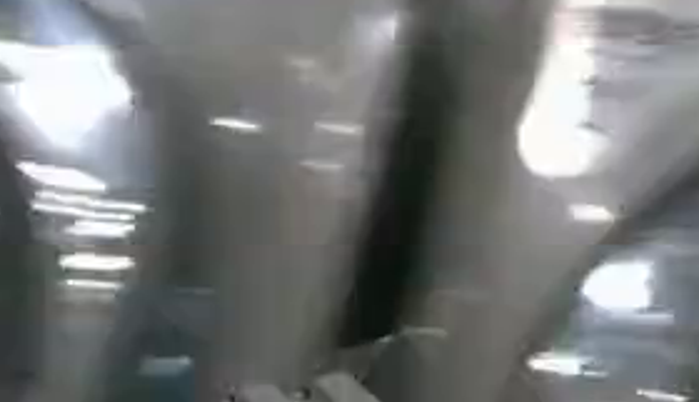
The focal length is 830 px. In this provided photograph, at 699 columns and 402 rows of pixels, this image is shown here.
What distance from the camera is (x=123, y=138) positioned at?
0.534 metres

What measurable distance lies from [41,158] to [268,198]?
0.139m

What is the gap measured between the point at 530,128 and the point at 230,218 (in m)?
0.192

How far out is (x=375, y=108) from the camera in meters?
0.530

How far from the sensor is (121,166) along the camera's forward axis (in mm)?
531

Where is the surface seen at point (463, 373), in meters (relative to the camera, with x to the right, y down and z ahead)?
(0.069, 0.103, 0.499)

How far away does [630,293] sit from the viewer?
18.66 inches

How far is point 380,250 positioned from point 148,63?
0.625 ft

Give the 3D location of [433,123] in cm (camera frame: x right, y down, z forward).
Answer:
(5.4, -4.9, 52.3)

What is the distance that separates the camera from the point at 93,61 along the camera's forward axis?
0.558 metres

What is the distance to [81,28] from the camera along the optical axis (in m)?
0.564

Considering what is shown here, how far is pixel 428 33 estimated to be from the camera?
53.6 cm

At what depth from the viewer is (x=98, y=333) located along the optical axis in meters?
0.515

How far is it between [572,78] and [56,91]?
321 millimetres

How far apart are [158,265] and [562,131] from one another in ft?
0.841

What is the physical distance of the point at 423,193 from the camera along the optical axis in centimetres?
53.3

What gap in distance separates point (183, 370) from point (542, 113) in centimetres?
26.6

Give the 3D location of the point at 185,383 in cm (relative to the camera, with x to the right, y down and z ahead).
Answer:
(-9.3, 10.8, 52.7)
